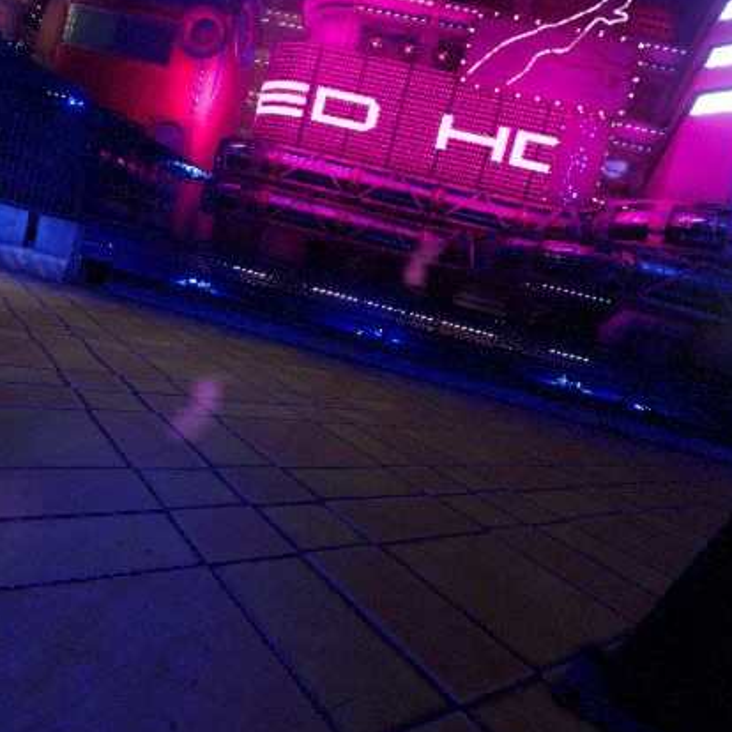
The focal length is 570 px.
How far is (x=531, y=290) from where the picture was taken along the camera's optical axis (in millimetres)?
36201

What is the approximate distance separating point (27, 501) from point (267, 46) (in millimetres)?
71859

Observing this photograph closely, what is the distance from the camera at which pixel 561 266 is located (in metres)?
25.4

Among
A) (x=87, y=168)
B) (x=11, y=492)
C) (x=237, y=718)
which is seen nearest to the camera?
(x=237, y=718)

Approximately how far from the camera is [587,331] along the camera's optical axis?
36692 mm

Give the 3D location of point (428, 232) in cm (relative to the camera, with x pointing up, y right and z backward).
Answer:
(798, 359, -3317)

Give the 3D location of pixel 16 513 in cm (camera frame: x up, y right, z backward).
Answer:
(-56, -134, -211)

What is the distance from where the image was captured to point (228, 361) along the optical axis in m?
6.17

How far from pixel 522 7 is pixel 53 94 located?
90.9ft

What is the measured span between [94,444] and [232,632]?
1.56m

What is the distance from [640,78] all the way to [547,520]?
39116 mm

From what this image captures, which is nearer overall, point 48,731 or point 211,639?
point 48,731

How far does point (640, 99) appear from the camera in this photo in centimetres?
3487

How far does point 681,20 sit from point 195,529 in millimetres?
43050

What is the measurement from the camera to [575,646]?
2.40 meters

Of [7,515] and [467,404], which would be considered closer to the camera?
[7,515]

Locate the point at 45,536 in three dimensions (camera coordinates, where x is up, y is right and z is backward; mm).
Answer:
(-613, -1171, -2025)

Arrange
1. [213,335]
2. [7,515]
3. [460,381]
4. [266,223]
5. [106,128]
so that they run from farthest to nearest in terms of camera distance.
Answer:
1. [266,223]
2. [106,128]
3. [460,381]
4. [213,335]
5. [7,515]

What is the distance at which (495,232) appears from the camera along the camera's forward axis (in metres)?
28.2

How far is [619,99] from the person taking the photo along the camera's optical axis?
108 ft

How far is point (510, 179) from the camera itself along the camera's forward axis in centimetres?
3395

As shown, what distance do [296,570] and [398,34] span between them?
1559 inches

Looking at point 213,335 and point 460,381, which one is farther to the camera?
point 460,381
